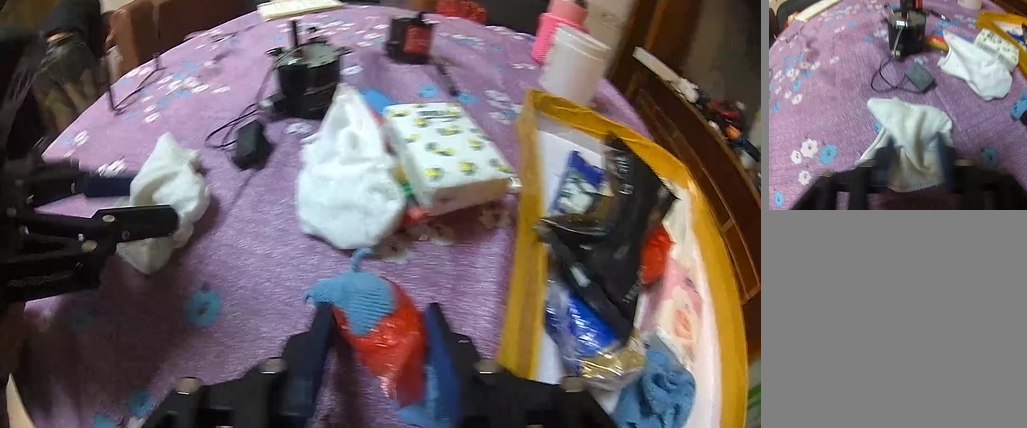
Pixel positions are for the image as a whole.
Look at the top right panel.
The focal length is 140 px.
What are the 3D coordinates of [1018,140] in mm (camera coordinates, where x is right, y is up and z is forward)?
(142, -45, 117)

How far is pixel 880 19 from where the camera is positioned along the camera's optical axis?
284mm

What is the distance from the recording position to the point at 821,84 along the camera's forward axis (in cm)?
18.5

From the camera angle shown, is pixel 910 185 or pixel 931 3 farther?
pixel 931 3

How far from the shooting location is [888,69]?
0.190 m

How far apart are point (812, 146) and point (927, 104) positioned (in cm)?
14.4

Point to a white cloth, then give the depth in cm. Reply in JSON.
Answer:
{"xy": [913, 128], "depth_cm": 12.0}

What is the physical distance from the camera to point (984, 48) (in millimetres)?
157

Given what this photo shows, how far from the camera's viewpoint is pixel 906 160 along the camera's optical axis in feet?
0.374

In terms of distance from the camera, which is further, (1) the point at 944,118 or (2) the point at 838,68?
(2) the point at 838,68

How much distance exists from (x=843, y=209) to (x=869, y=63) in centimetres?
19.1

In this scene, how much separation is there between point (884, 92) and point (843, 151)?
0.083m

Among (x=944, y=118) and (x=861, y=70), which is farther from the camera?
(x=861, y=70)

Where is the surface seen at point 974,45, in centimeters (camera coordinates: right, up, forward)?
(10.9, 8.6, 16.6)

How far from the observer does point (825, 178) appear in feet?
0.224

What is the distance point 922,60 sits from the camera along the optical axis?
19.6 cm

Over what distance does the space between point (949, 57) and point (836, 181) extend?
0.613ft

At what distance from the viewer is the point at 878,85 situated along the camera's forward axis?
17.6cm
